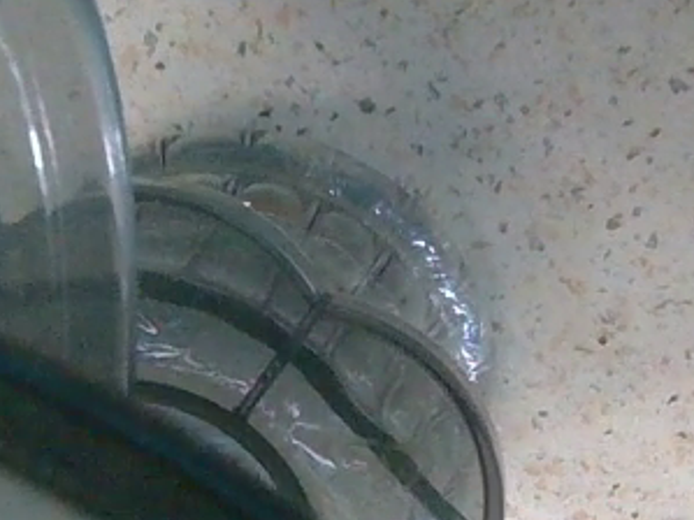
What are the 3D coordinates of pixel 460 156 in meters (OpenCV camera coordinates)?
(0.026, -0.024, 0.206)

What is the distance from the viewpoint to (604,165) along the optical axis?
0.203 meters

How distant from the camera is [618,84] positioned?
0.657ft

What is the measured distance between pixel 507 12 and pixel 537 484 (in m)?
0.111

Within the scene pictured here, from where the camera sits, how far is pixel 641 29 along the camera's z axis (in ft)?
0.649

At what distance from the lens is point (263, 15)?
20.6cm

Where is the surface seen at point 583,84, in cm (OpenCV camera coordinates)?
(5.4, -4.0, 20.1)

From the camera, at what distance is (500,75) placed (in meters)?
0.202

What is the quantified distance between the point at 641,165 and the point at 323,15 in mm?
80

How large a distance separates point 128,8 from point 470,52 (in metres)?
0.078

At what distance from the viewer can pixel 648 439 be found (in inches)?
8.34

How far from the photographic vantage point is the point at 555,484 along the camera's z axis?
215 mm

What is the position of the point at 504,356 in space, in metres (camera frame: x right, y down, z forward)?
(0.037, 0.022, 0.212)

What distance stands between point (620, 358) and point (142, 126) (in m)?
0.123

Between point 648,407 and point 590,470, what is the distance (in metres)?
0.020

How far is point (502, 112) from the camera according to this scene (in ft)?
0.668

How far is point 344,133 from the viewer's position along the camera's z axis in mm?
208

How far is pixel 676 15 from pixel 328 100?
0.082 meters
